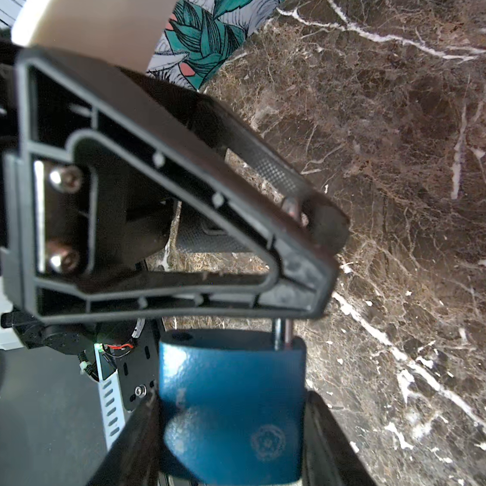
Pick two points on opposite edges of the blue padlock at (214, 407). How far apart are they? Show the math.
Real size ≈ 4.1 cm
Edges: (161, 407), (303, 407)
Apparent size = 303 - 161 = 142 px
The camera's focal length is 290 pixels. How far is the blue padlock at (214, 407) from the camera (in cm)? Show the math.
Distance = focal length * real size / apparent size = 290 * 4.1 / 142 = 8.4 cm
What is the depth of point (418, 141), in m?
0.273
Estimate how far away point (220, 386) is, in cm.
8.2
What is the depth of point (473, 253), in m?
0.227
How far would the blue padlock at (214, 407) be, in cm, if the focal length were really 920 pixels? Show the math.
Distance = focal length * real size / apparent size = 920 * 4.1 / 142 = 26.6 cm
